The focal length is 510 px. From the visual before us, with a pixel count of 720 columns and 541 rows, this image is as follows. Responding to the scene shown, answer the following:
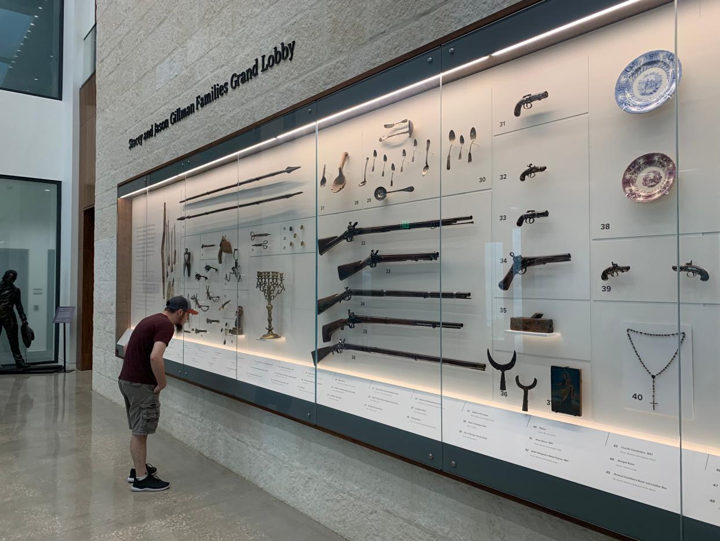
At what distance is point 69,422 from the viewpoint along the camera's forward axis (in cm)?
633

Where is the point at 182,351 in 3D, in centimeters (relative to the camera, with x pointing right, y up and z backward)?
(-188, -85, -536)

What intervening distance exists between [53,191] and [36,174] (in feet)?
1.53

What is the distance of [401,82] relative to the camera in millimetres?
2920

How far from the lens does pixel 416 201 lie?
2904 mm

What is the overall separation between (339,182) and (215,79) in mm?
2479

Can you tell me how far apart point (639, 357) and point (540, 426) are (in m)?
0.52

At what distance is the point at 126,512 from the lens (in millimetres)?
3809

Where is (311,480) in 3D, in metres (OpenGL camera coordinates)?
(-0.36, -1.53, -3.70)

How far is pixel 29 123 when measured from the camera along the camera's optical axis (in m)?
10.6

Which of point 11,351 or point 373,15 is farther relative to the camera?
point 11,351

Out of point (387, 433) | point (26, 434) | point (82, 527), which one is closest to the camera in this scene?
point (387, 433)

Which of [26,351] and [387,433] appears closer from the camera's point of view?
[387,433]

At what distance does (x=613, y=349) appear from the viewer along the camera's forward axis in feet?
6.79

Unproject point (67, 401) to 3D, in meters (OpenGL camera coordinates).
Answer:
(-4.35, -1.94, -7.55)

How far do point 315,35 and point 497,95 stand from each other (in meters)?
1.84

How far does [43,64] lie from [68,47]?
647mm

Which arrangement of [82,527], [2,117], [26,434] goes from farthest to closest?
[2,117] → [26,434] → [82,527]

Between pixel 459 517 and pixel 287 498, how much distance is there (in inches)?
69.3

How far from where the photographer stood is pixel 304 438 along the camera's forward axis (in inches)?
149

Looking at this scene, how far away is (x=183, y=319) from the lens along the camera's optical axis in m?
4.42

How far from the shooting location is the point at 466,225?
8.58 feet

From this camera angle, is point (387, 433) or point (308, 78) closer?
point (387, 433)
